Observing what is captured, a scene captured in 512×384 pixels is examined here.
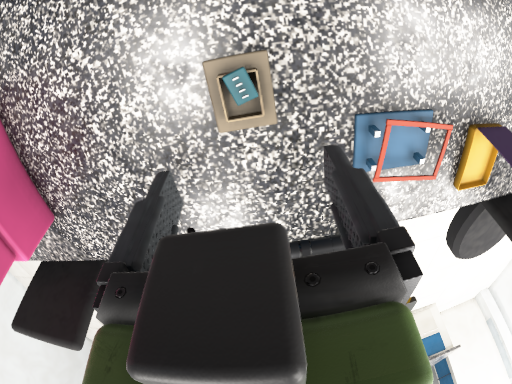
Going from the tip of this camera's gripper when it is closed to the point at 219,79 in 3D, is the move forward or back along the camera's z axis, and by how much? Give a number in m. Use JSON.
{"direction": "forward", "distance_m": 0.119}

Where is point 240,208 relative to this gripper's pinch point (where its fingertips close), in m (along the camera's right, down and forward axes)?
(-0.021, 0.038, 0.265)

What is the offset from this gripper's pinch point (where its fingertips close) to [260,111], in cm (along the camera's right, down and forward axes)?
(1.0, -9.3, 15.5)

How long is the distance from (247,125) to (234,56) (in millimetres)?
93

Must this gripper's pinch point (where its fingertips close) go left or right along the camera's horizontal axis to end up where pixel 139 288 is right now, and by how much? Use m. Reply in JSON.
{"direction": "left", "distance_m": 0.033}

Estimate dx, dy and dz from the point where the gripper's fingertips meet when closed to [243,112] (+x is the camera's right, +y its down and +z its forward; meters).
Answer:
(-0.011, -0.092, 0.157)

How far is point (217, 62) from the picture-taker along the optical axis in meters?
0.274

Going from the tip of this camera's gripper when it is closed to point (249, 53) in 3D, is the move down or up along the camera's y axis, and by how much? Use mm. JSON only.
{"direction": "up", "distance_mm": 154}

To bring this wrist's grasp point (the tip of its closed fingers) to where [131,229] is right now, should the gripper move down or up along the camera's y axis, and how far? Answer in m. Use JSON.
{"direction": "down", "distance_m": 0.028}

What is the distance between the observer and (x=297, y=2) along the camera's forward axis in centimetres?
23.7

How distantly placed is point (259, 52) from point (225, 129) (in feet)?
0.363

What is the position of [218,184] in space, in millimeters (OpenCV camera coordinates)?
(-58, -12, 391)

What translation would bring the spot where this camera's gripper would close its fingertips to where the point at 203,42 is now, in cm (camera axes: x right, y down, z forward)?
(-5.9, -17.0, 10.6)

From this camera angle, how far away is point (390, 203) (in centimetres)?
43.1

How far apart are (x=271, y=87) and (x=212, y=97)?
75 millimetres

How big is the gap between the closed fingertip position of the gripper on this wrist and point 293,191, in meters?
0.256

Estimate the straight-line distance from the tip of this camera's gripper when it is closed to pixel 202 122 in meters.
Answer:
0.202

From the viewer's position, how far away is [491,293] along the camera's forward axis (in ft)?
8.690

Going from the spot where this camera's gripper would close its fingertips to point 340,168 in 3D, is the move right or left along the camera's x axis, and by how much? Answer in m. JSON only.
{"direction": "right", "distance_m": 0.048}

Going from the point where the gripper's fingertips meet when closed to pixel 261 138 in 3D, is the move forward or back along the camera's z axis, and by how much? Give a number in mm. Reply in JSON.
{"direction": "forward", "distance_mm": 189}
